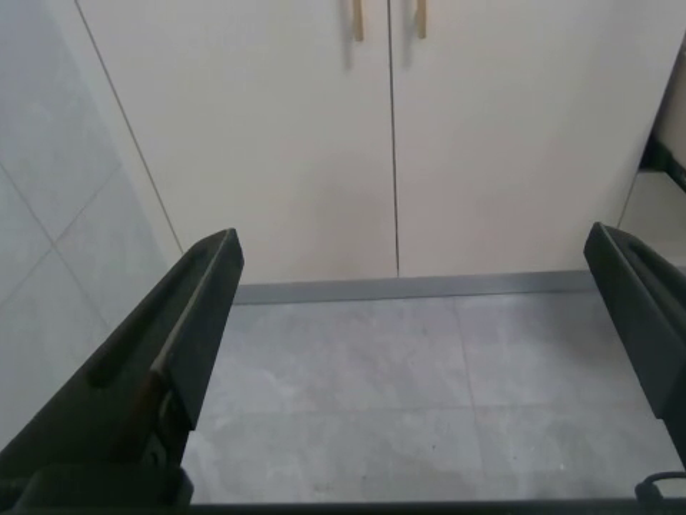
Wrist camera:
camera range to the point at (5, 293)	0.54 m.
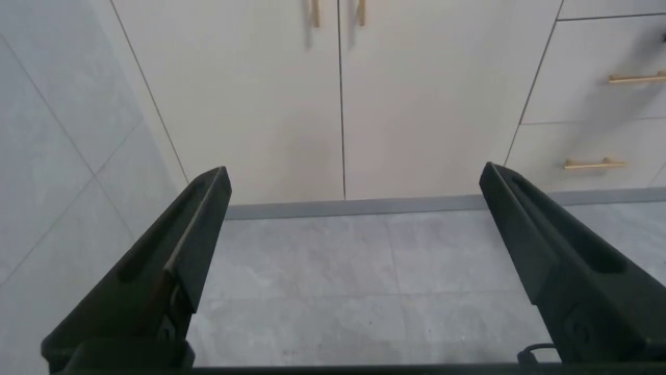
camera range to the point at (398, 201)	1.02 m.
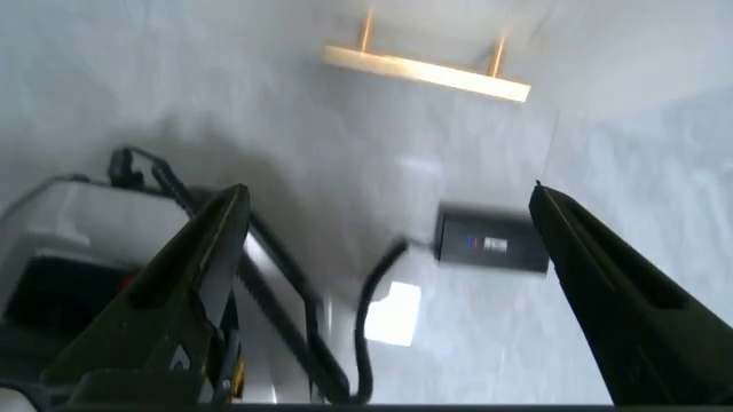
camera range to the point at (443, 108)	0.72 m.
